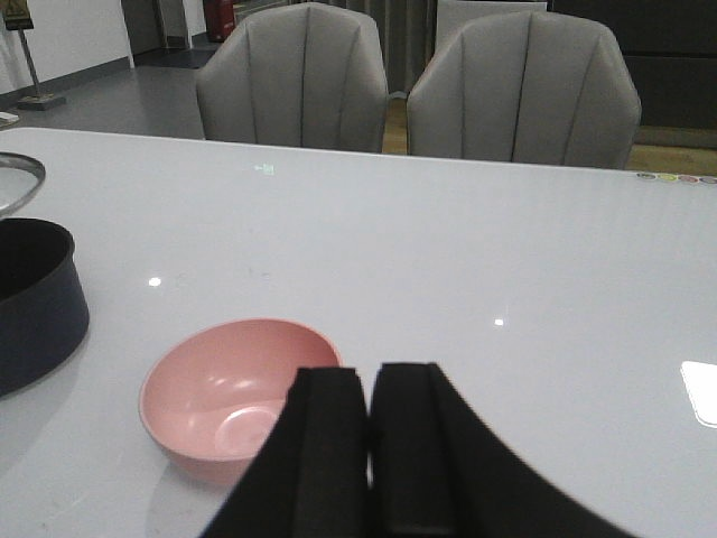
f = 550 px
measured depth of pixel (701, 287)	0.566 m
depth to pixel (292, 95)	1.413 m
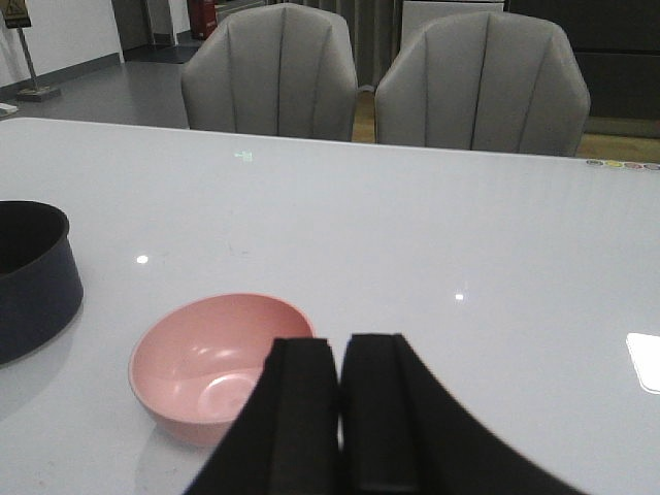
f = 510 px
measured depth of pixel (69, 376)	0.427 m
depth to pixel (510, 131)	1.233 m
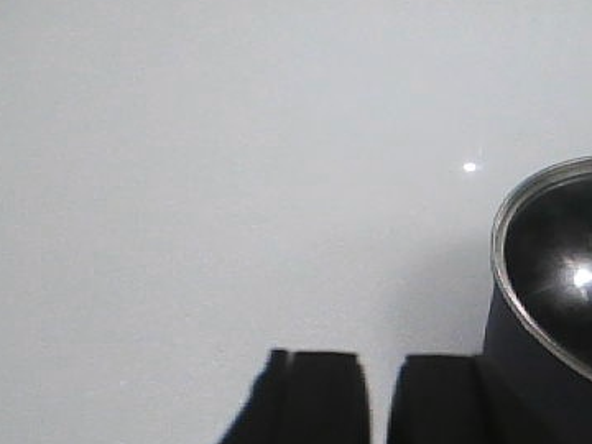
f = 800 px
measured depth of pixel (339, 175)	0.561 m
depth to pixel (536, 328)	0.329 m
